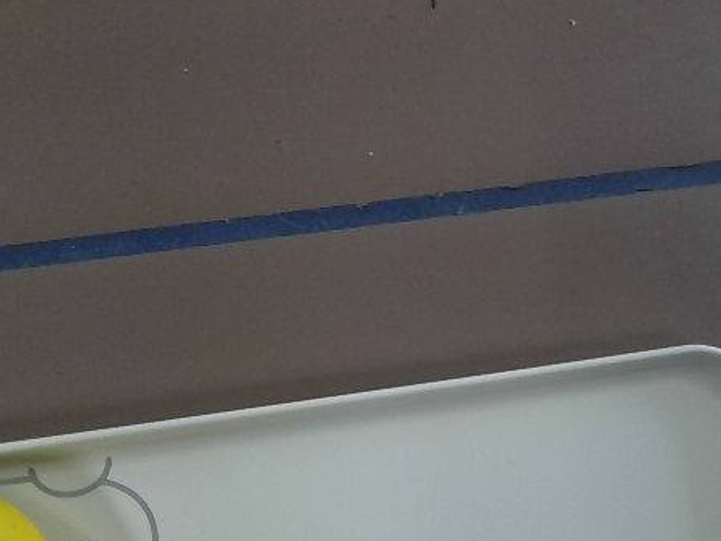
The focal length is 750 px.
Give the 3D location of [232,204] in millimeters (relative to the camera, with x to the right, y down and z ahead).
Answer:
(-52, -26, 312)

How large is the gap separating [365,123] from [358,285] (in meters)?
0.068

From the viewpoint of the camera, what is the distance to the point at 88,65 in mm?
318

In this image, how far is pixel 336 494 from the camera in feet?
0.971

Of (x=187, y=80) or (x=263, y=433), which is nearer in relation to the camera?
(x=263, y=433)

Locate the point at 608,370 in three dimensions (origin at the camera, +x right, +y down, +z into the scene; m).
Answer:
(0.101, 0.041, 0.302)

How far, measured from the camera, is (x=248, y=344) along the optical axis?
305mm

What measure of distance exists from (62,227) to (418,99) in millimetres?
154

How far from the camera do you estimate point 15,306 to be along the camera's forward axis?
304mm

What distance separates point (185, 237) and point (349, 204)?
0.067 metres

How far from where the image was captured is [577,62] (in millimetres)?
324

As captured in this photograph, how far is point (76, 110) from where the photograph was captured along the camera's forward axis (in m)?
0.315

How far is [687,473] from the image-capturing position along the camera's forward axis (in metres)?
0.300

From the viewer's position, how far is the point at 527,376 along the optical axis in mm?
297

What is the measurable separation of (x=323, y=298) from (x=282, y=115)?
77mm

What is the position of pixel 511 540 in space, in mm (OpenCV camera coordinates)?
(61, 109, 295)

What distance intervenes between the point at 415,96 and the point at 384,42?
26mm

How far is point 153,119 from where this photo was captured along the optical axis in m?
0.316

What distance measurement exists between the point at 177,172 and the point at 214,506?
13.5cm

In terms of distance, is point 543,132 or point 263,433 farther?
point 543,132
